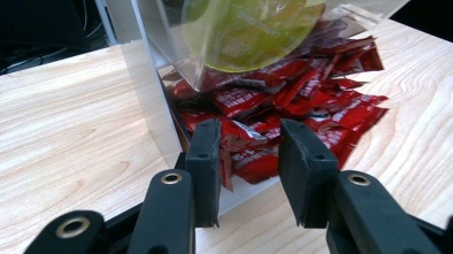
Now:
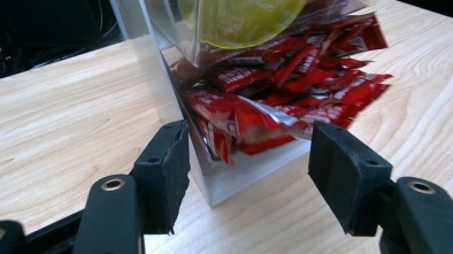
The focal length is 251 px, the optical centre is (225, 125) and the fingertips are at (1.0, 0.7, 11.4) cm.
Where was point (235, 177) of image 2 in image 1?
[227, 195]
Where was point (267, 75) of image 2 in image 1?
[269, 99]
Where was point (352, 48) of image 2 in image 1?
[348, 69]
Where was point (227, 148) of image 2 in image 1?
[225, 172]
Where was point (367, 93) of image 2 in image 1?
[365, 116]
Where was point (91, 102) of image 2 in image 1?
[75, 111]
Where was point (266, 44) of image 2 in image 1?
[269, 67]
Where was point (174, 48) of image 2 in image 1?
[171, 67]
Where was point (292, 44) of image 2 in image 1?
[296, 68]
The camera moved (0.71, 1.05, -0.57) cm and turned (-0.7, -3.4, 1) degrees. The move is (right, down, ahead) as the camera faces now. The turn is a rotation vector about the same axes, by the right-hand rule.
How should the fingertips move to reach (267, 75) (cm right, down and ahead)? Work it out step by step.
Same point in image 1: (269, 99)
Lens distortion: small
With the camera's turn undone = (269, 99) rotated by (0.7, 3.4, -1) degrees = (284, 95)
Parallax in y = 95 − 75 = 20 px
Pixels from centre = 95 − 125 = -30 px
Depth = (focal length × move down − pixels from centre × move ahead) ÷ parallax = (251 × 1.05 − (-30) × (-0.57)) ÷ 20 = (263.55 − 17.1) ÷ 20 = 246.45 ÷ 20 = 12.3 cm
Right of the camera = (x − centre x) × depth ÷ focal length = (267 − 225) × 12.3 ÷ 251 = 2.1 cm
Down from the camera = (y − centre y) × depth ÷ focal length = (75 − 125) × 12.3 ÷ 251 = -2.5 cm
From the fingertips = (right, down, depth) − fingertips = (2.1, -2.5, 12.3) − (1.0, 0.7, 11.4) = (1.1, -3.2, 0.9) cm
Between the fingers? no
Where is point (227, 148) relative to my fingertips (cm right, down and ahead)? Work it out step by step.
Same point in image 1: (225, 172)
Lens distortion: small
With the camera's turn undone = (225, 172) rotated by (0.7, 3.4, -1) degrees = (241, 169)
Parallax in y = 169 − 148 = 21 px
Pixels from centre = 169 − 125 = 44 px
Depth = (focal length × move down − pixels from centre × move ahead) ÷ parallax = (251 × 1.05 − 44 × (-0.57)) ÷ 21 = (263.55 − (-25.08)) ÷ 21 = 288.63 ÷ 21 = 13.7 cm
Right of the camera = (x − centre x) × depth ÷ focal length = (227 − 225) × 13.7 ÷ 251 = 0.1 cm
Down from the camera = (y − centre y) × depth ÷ focal length = (148 − 125) × 13.7 ÷ 251 = 1.3 cm
From the fingertips = (right, down, depth) − fingertips = (0.1, 1.3, 13.7) − (1.0, 0.7, 11.4) = (-0.9, 0.6, 2.3) cm
Between the fingers? no
